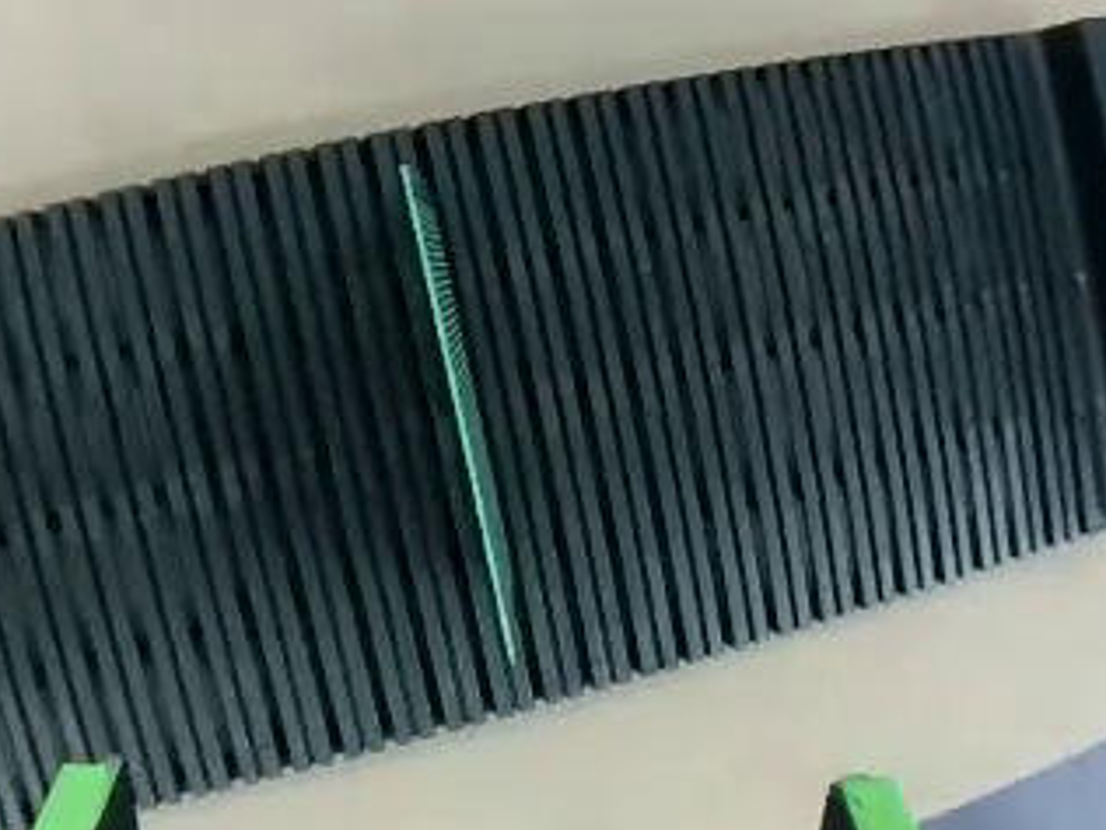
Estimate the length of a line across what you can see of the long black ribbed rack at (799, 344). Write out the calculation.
Real size ~ 17.4 cm
Edges: (382, 135), (528, 701)
Apparent size = sqrt((528 - 382)**2 + (701 - 135)**2) = 585 px
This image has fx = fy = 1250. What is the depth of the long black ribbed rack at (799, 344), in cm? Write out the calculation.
Depth = focal length * real size / apparent size = 1250 * 17.4 / 585 = 37.2 cm
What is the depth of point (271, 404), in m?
0.353
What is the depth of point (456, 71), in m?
0.377
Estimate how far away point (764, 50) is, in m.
0.394
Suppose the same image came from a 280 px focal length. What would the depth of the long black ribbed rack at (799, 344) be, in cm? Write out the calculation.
Depth = focal length * real size / apparent size = 280 * 17.4 / 585 = 8.3 cm
